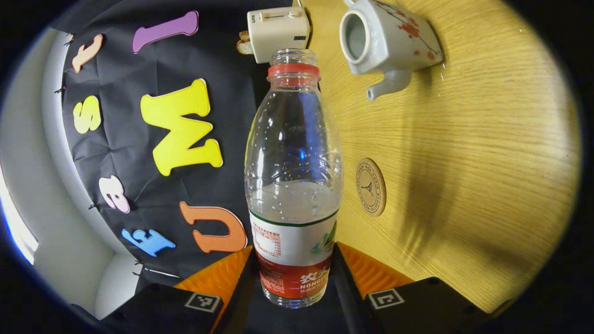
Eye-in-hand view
If I'm looking through this camera, how far away is the point at (201, 110)? -> ~21.5 inches
Say the depth of the point at (279, 170). -> ~3.6 inches
Find the depth of the point at (346, 27). -> ~4.2 inches
Give me the range from the camera to the point at (128, 157). -> ~24.1 inches
